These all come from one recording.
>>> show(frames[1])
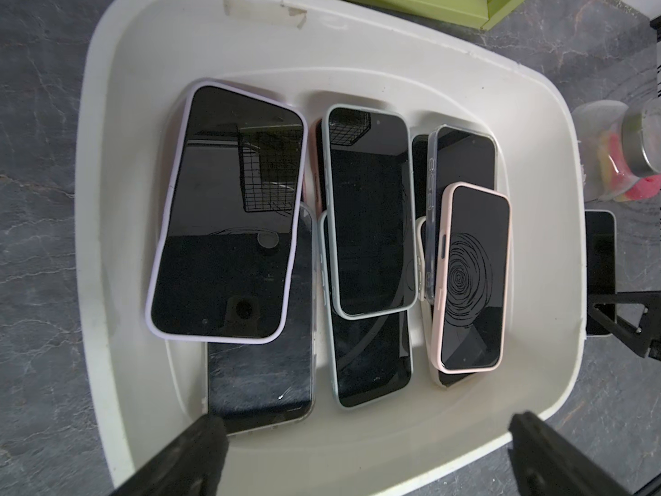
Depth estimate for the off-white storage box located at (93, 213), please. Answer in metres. 0.139 m.
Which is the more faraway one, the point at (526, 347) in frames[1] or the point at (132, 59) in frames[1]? The point at (526, 347) in frames[1] is the more distant one.
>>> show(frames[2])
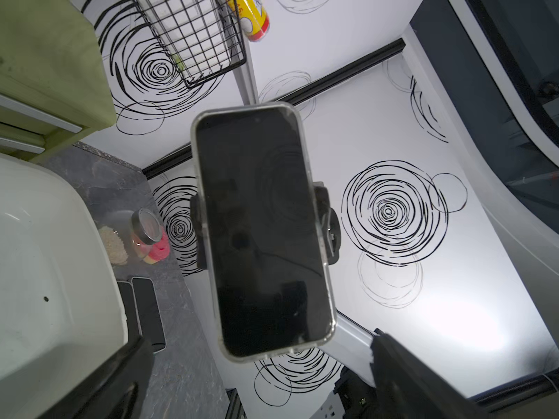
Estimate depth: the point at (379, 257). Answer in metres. Estimated at 0.759 m.
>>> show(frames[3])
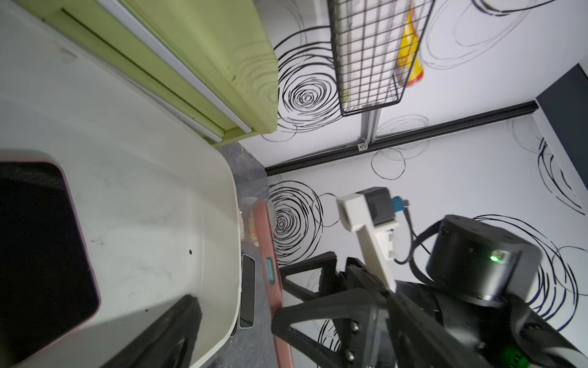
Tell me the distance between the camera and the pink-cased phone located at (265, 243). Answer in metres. Roughly 0.167 m from the viewpoint.
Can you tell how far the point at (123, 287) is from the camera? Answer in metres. 0.240 m, roughly.
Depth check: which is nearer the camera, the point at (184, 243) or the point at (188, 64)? Going with the point at (188, 64).
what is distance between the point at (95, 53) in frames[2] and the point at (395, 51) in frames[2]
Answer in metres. roughly 0.828 m
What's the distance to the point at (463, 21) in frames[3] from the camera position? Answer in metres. That's 0.394 m.
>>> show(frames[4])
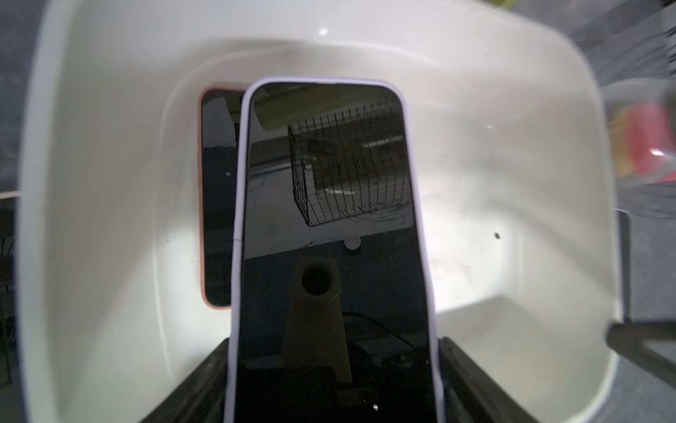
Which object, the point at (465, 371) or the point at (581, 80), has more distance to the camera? The more distant is the point at (581, 80).
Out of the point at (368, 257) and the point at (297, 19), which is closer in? Looks like the point at (368, 257).
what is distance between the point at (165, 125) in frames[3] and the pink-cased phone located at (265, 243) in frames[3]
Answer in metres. My estimate is 0.211 m.
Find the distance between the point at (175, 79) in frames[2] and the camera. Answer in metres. It's about 0.520 m away.
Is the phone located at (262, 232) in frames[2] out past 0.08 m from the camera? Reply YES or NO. YES
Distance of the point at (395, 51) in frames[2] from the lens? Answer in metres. It's 0.785 m away.
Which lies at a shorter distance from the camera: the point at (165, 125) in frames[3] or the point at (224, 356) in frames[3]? It looks like the point at (165, 125) in frames[3] is nearer.
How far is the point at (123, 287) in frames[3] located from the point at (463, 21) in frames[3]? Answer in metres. Looks like 0.683 m.
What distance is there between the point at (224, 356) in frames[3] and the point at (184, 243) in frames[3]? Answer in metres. About 0.223 m, straight-line.
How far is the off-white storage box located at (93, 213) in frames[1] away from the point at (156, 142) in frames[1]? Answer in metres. About 0.068 m, straight-line.
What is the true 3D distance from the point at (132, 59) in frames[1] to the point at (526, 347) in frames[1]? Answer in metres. approx 0.366 m
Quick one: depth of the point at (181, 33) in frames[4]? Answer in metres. I'd say 0.135 m.
